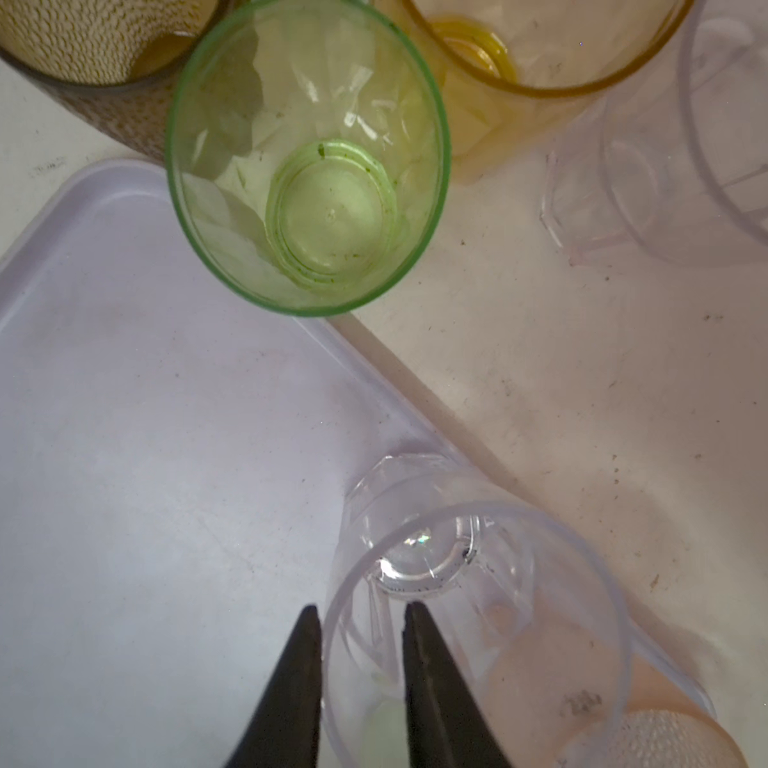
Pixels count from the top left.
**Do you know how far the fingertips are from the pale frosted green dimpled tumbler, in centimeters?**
roughly 16.4 cm

